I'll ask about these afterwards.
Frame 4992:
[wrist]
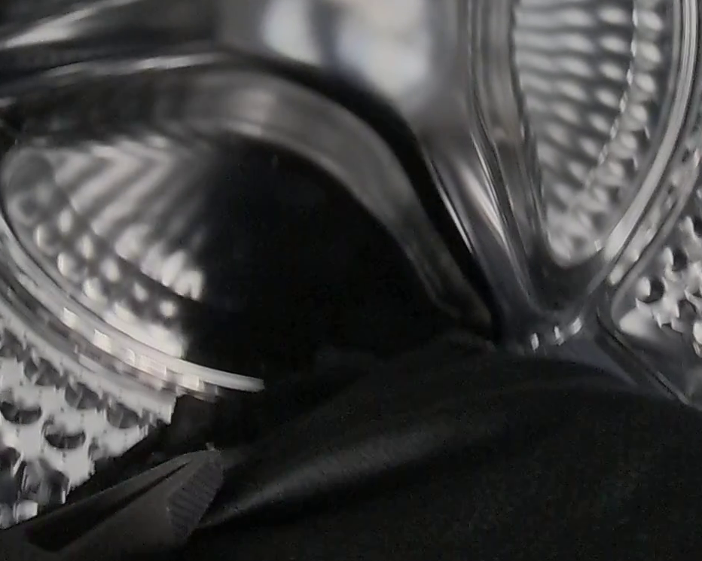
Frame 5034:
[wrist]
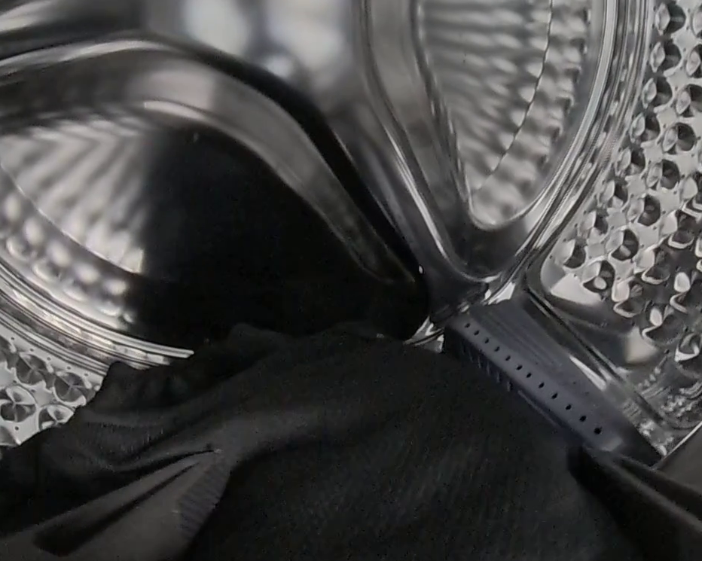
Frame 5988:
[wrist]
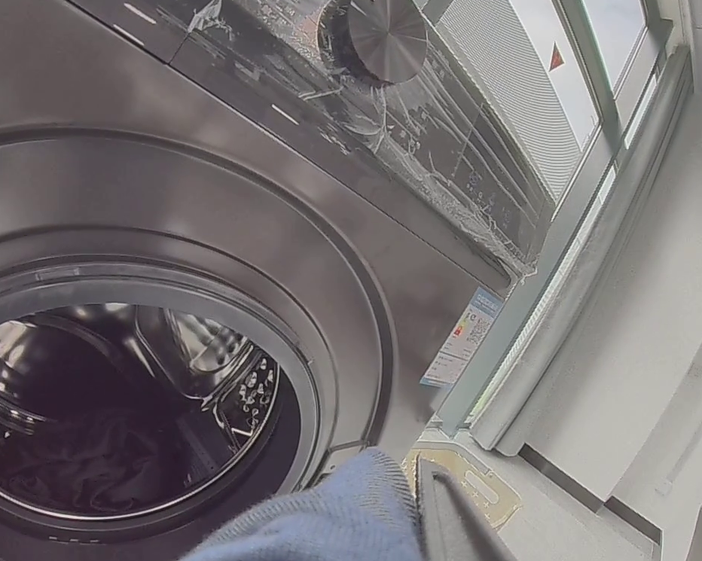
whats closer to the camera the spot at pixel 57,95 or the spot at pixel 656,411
spot at pixel 57,95

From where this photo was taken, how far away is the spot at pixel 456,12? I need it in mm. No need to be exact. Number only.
1025

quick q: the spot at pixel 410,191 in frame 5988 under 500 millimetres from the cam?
Yes

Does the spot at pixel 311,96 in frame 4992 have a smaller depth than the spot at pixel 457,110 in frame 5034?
Yes

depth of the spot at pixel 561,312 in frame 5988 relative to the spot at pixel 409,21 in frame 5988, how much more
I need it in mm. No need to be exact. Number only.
1715

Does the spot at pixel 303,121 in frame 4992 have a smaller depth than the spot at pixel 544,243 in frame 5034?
Yes

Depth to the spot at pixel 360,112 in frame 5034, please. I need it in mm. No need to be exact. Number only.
189

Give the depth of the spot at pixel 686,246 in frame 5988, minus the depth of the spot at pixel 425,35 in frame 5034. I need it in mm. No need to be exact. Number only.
1681

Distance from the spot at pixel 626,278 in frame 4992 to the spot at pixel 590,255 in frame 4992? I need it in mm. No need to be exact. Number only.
34

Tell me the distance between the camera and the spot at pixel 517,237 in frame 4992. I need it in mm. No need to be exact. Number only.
217

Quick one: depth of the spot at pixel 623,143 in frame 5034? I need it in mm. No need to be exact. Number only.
221

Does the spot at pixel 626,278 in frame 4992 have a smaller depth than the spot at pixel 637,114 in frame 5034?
No

